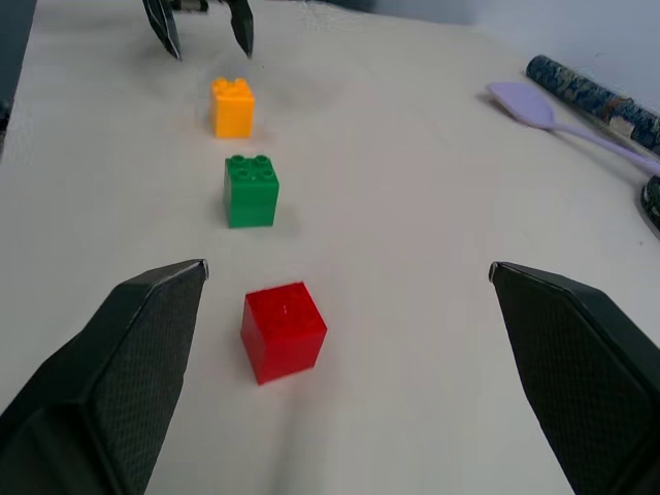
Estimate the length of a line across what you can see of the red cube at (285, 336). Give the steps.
Actual span ≈ 4.4 cm
Opposite edges: (269, 289), (297, 372)
Span in pixels = sqrt((297 - 269)^2 + (372 - 289)^2) = 88 px
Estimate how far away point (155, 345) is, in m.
0.070
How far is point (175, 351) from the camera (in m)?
0.080
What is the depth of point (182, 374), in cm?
8.3
